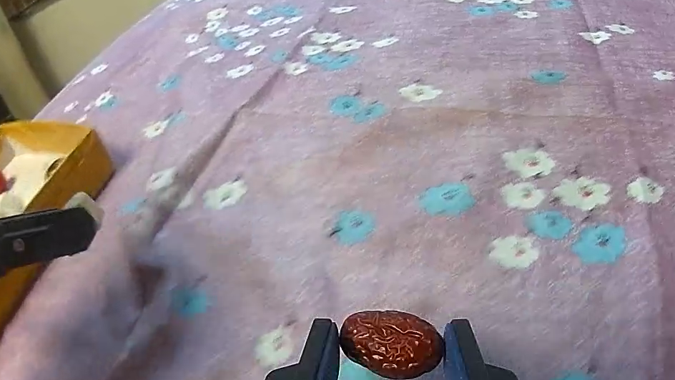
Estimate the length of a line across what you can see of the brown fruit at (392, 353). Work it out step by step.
Real size ≈ 1.9 cm
Edge pixels: (392, 310), (392, 378)
Size in the image = 378 - 310 = 68 px
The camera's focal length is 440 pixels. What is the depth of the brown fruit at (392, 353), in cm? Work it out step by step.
Depth = focal length · real size / size in the image = 440 · 1.9 / 68 = 12.3 cm
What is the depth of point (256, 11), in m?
0.475
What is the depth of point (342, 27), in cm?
38.3
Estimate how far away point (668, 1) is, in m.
0.340
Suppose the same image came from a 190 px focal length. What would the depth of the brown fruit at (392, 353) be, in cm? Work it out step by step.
Depth = focal length · real size / size in the image = 190 · 1.9 / 68 = 5.3 cm
